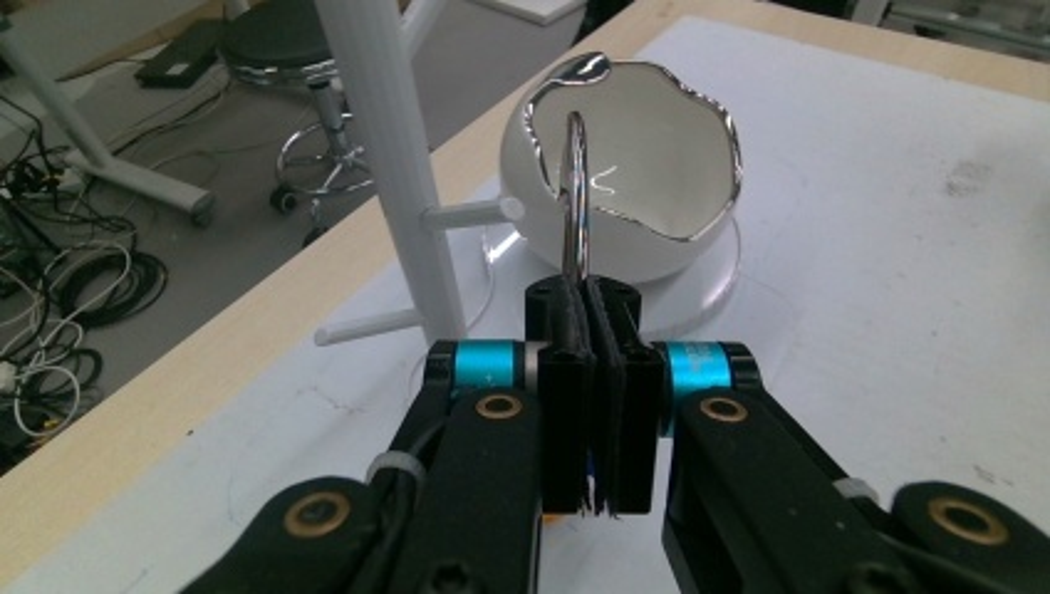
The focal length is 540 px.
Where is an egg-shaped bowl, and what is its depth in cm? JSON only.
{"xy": [632, 169], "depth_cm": 33.2}
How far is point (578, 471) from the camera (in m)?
0.082
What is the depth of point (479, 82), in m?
1.776
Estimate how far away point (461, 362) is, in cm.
8.7
